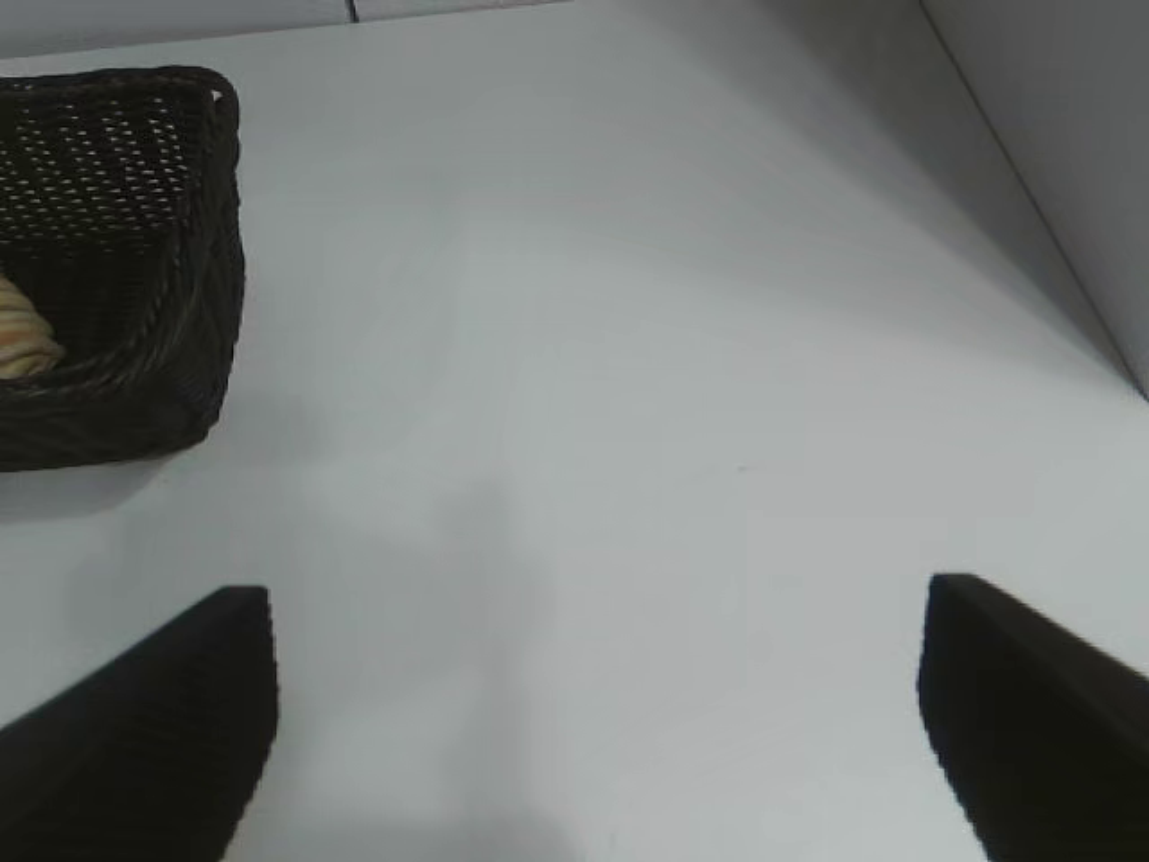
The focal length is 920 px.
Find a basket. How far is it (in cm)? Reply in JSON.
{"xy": [121, 246], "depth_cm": 50.3}
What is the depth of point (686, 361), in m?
0.456
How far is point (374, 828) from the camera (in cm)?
31.7
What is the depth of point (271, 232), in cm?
52.7
